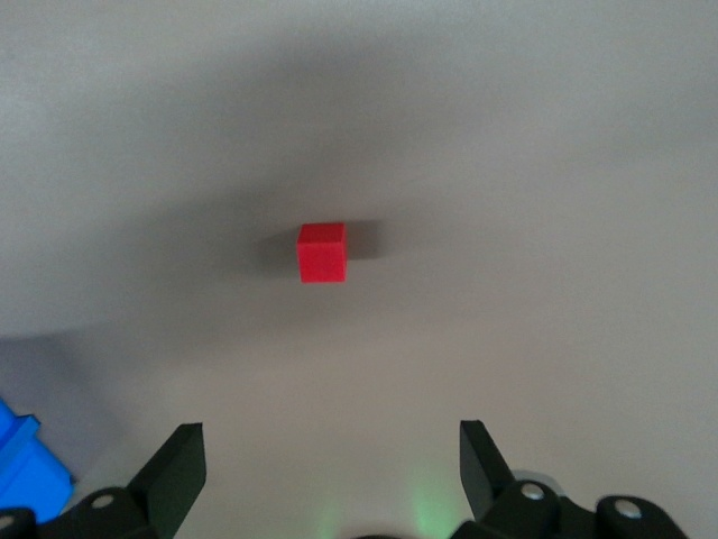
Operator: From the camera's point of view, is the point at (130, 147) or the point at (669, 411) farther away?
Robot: The point at (669, 411)
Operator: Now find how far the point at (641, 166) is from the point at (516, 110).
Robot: ~10.8cm
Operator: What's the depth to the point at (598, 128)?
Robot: ~31.0cm
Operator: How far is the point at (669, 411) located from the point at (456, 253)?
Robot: ~31.4cm
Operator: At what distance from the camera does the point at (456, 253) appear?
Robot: ~36.5cm
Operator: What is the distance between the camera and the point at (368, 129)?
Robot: ~31.4cm
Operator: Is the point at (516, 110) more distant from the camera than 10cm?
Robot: Yes
